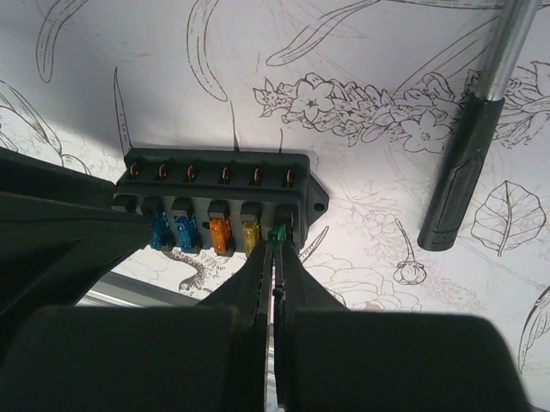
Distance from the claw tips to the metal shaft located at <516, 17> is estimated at 12 centimeters.
